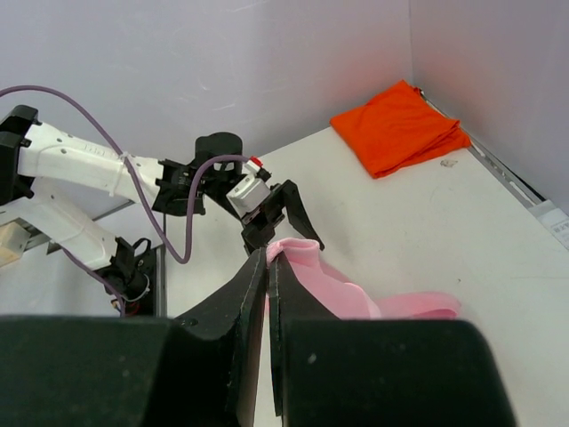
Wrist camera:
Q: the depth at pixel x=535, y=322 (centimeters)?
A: 49.4
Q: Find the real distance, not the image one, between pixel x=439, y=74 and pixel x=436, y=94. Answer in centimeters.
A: 5.8
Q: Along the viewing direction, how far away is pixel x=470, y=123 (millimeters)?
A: 740
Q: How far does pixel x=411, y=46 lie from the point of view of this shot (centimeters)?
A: 83.6
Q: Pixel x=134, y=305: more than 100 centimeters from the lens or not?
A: no
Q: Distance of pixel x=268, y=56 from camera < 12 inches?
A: no
